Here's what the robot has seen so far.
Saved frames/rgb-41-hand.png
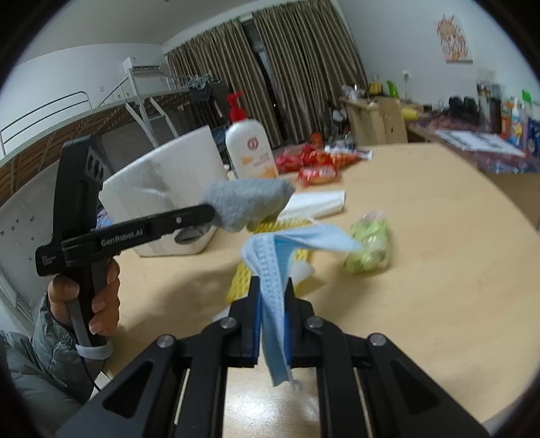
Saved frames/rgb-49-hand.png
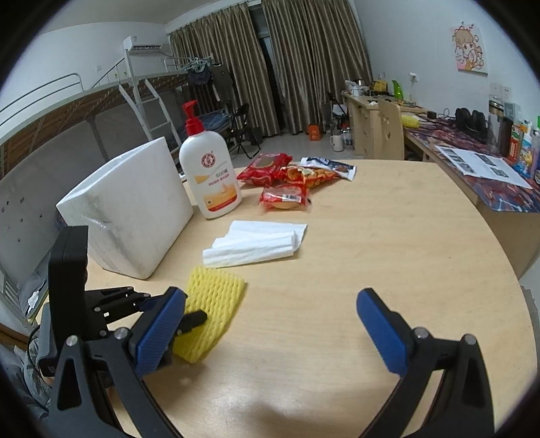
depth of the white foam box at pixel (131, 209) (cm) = 23.2
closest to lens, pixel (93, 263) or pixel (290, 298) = pixel (290, 298)
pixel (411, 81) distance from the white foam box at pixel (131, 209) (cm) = 217.9
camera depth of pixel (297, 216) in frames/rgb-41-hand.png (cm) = 28.3
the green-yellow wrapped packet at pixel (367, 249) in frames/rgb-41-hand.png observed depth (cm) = 17.5
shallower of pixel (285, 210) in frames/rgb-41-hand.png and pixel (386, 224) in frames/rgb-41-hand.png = pixel (386, 224) in frames/rgb-41-hand.png
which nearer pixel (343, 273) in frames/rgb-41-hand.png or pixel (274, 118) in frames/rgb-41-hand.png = pixel (343, 273) in frames/rgb-41-hand.png
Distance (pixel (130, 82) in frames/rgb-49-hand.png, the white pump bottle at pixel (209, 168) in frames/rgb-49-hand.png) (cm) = 195.4
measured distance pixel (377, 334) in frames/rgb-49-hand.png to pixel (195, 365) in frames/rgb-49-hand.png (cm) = 16.7
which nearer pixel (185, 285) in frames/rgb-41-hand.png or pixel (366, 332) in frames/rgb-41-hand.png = pixel (366, 332) in frames/rgb-41-hand.png
